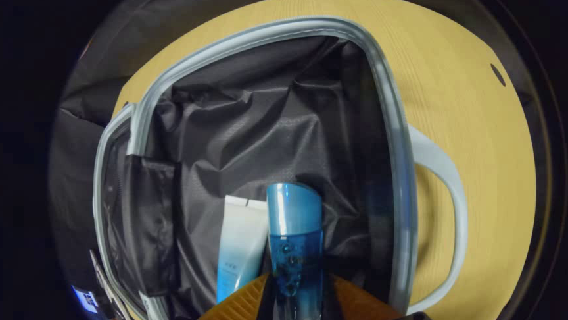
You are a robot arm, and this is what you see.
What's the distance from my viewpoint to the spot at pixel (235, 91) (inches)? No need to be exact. ~8 inches
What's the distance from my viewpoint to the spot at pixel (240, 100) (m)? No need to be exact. ~0.22 metres
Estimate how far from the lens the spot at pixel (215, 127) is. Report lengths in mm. ~225 millimetres
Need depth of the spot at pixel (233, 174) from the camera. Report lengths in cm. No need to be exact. ~21 centimetres
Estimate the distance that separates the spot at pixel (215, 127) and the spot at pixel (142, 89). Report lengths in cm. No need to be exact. ~41 centimetres
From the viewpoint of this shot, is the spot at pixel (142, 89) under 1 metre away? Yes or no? yes
